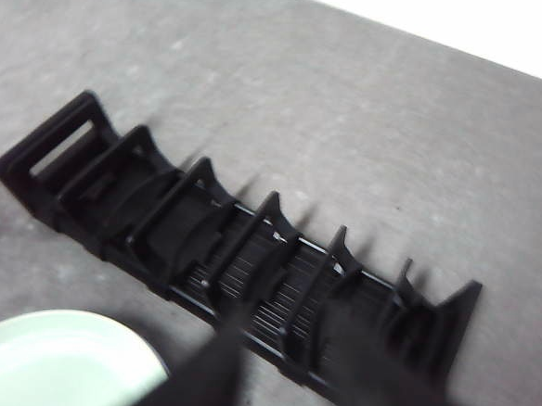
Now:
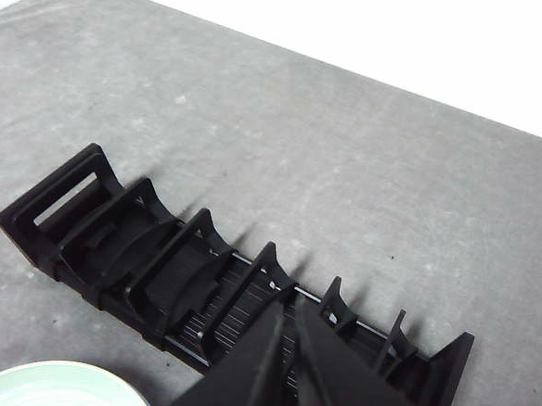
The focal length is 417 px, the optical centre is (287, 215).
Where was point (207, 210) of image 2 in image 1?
[207, 159]
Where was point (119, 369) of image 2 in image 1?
[125, 317]
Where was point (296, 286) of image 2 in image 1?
[300, 237]
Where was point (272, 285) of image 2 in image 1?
[276, 235]
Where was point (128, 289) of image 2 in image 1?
[130, 240]
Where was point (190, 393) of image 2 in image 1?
on the gripper
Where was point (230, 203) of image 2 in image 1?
[232, 154]
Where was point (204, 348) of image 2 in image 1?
[210, 297]
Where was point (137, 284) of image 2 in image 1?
[139, 234]
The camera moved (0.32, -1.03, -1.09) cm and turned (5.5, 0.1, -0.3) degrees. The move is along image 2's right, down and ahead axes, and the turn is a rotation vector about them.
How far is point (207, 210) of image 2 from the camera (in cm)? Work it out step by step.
Match in image 1: (207, 159)
Lens distortion: small
Without the rotation = (207, 159) rotated by (-5.5, -0.1, 0.3) degrees = (207, 199)
Shift in y = 199 - 210 = -11 px
Pixels from centre = 199 - 215 = -16 px
Depth = (focal length * move down - pixels from centre * move ahead) / shift = (417 * (-1.03) - (-16) * (-1.09)) / (-11) = (-429.51 - 17.44) / (-11) = -446.95 / (-11) = 40.6 cm
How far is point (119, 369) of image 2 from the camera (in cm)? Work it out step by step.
Match in image 1: (125, 317)
Lens distortion: small
Without the rotation = (125, 317) rotated by (-5.5, -0.1, 0.3) degrees = (119, 360)
Shift in y = 360 - 369 = -9 px, too small to triangulate
Depth by eye ≈ 37.0 cm
